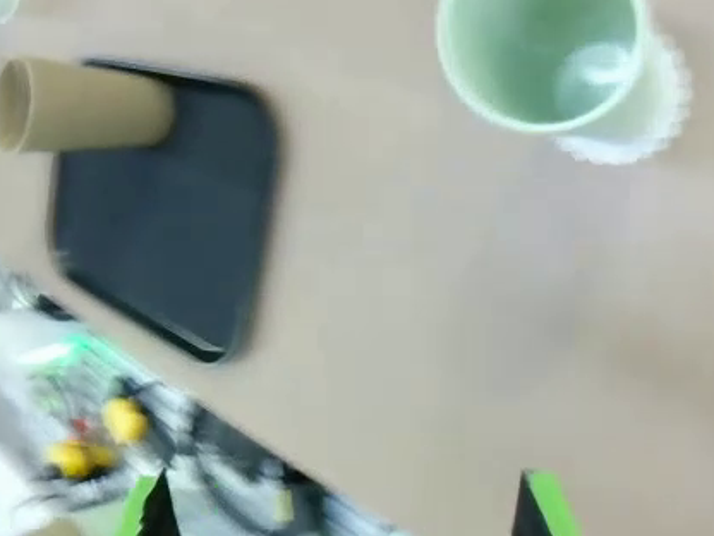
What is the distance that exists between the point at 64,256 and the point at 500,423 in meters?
0.55

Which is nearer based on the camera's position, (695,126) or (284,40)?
(695,126)

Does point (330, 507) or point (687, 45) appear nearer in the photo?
point (687, 45)

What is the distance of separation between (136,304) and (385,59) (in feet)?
1.22

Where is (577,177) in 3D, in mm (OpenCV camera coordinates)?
(142, -59, 383)

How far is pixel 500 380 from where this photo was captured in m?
0.42

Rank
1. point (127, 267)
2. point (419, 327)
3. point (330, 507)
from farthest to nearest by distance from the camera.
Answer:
point (330, 507) > point (127, 267) > point (419, 327)

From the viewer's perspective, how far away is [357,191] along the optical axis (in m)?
0.47

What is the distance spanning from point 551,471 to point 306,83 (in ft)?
1.15

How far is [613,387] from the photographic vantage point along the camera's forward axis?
380 millimetres

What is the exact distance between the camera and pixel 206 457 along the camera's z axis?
822 mm

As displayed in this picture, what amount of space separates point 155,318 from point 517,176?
397 millimetres

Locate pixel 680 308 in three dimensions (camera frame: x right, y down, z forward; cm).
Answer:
(20.2, 2.2, 35.3)

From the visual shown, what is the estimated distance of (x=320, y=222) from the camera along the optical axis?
0.49m

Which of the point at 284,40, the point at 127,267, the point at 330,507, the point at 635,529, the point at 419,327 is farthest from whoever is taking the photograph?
the point at 330,507

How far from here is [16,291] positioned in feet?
3.36

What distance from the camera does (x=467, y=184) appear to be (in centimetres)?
42.4

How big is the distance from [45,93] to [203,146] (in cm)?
15.6

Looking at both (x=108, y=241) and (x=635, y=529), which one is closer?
(x=635, y=529)

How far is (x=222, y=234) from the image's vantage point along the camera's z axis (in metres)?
0.55

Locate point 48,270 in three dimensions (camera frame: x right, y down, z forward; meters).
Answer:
(-0.399, -0.002, 0.742)

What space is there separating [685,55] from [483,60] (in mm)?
158

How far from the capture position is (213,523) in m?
0.84
